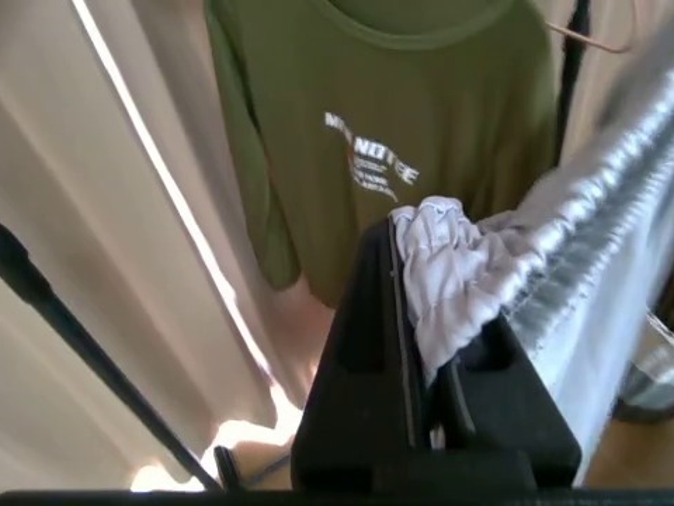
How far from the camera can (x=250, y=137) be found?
0.634m

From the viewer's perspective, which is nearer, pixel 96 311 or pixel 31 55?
pixel 31 55

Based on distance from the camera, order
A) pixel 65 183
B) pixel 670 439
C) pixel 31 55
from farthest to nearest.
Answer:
pixel 670 439
pixel 65 183
pixel 31 55

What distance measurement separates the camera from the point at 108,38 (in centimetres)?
51.7

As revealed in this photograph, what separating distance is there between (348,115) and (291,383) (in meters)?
0.706

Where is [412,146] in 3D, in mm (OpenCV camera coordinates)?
(83, -118, 504)

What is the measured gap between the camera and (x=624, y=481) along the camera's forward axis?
92.3cm

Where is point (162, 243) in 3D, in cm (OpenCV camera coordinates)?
(-26.3, -1.5, 71.7)

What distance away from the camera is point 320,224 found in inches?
26.52

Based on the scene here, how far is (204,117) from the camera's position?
0.632 metres

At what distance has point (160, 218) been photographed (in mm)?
685

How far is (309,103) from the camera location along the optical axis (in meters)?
0.546

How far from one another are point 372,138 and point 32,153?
42.0 cm

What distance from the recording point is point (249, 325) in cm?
89.1

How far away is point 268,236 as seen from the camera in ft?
2.513

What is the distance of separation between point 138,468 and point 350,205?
32.68 inches

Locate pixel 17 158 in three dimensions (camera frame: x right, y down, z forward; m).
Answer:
(-0.384, -0.115, 0.583)

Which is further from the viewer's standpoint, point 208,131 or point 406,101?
point 208,131

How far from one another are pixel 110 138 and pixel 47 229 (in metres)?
0.160

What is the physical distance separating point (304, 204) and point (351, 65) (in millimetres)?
229

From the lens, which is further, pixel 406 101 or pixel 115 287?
pixel 115 287

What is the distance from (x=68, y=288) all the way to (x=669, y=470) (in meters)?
1.188

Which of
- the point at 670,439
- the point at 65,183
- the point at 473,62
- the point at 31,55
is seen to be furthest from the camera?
the point at 670,439
